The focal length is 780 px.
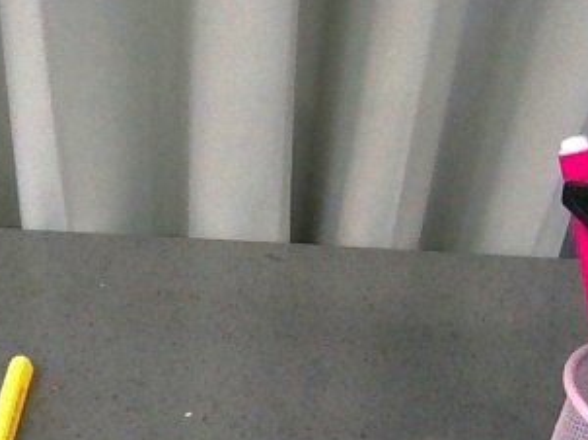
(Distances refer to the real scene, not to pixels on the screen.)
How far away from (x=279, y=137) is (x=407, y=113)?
101mm

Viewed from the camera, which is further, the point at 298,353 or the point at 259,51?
the point at 259,51

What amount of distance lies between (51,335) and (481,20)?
401mm

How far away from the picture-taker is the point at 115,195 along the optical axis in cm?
65.3

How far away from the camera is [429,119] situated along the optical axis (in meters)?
0.632

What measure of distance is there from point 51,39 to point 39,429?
28.6cm

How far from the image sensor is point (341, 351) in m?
0.540

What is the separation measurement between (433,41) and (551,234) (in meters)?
0.209

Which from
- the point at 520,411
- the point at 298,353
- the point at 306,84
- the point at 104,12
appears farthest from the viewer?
the point at 306,84

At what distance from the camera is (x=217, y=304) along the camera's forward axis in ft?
1.893

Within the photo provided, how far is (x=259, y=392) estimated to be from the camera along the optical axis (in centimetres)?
49.0

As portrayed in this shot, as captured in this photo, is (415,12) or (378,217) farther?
(378,217)

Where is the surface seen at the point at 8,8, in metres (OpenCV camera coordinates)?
(-0.209, -0.154, 0.564)

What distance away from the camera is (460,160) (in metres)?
0.682

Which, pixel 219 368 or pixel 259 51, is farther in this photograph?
pixel 259 51

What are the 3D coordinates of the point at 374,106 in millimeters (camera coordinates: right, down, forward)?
(61, -87, 622)

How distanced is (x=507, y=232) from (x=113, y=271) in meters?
0.337

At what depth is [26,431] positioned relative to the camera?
436 mm

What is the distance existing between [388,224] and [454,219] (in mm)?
73

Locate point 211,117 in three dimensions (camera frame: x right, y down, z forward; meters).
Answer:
(-0.066, -0.080, 0.619)

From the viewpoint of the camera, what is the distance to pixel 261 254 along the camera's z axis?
655 mm

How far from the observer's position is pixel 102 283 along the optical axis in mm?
590

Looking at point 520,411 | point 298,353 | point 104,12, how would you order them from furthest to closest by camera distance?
point 104,12, point 298,353, point 520,411
